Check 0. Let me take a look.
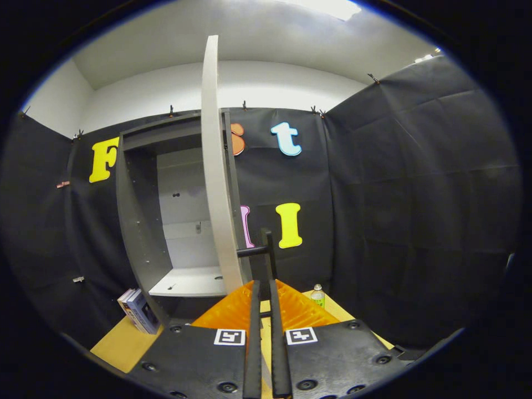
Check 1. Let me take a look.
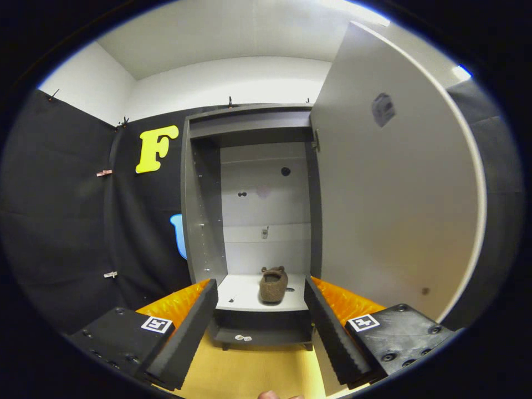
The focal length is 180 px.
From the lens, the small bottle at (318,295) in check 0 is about 0.620 metres away.
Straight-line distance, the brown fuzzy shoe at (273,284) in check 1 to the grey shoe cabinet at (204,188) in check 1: 0.393 metres.
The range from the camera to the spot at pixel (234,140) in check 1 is 0.604 metres.
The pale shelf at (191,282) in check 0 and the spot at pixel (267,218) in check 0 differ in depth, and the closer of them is the pale shelf at (191,282) in check 0.
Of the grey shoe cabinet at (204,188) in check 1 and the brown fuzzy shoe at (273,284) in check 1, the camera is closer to the brown fuzzy shoe.
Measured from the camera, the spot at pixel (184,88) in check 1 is 0.939 metres away.
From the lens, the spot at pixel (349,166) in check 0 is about 1.003 metres away.
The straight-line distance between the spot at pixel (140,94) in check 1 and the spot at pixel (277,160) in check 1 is 1.279 metres.
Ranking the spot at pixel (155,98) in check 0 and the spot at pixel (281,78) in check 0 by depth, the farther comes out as the spot at pixel (281,78) in check 0.
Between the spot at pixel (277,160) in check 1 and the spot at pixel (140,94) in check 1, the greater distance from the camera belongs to the spot at pixel (140,94) in check 1.
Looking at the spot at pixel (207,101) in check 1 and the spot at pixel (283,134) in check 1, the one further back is the spot at pixel (207,101) in check 1.
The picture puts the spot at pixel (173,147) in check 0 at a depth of 0.648 metres.
